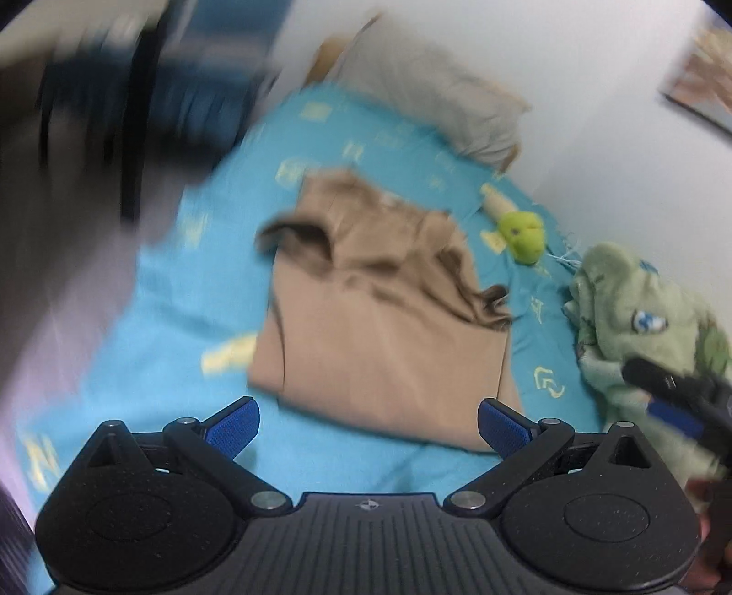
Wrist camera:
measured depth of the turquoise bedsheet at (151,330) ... 8.9 inches
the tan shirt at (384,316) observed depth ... 12.4 inches
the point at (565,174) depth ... 48.6 inches
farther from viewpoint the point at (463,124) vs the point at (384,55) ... the point at (463,124)
